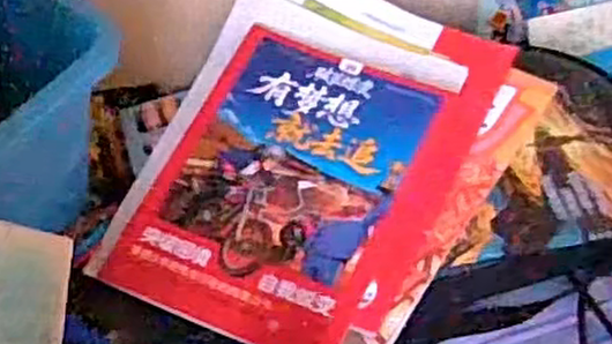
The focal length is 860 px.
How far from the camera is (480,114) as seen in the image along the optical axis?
0.615 m

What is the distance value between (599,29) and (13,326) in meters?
0.565

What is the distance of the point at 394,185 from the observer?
57.2cm

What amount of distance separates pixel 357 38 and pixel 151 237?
0.216 metres

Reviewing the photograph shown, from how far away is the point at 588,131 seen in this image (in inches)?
24.68

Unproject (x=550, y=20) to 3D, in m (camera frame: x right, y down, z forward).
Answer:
(0.210, -0.131, 0.750)

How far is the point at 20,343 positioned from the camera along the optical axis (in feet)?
1.319

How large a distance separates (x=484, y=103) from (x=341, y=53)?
11.1cm

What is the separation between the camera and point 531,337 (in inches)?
22.02

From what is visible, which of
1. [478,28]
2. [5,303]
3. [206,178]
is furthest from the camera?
[478,28]

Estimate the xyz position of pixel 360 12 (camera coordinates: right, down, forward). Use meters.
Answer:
(0.042, -0.125, 0.673)

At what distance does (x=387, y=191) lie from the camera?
571mm

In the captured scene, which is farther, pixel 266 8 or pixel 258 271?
pixel 266 8

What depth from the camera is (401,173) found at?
1.895ft

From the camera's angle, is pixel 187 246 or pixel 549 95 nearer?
pixel 187 246

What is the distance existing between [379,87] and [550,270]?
0.173 meters

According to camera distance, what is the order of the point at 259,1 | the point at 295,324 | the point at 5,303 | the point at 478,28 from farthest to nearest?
the point at 478,28 > the point at 259,1 > the point at 295,324 > the point at 5,303

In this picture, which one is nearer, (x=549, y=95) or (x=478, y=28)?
(x=549, y=95)

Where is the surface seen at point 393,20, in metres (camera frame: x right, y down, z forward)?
(0.068, -0.119, 0.675)

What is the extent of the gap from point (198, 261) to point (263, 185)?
0.070 metres

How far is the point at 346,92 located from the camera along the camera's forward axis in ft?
2.048

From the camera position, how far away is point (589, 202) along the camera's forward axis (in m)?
0.580
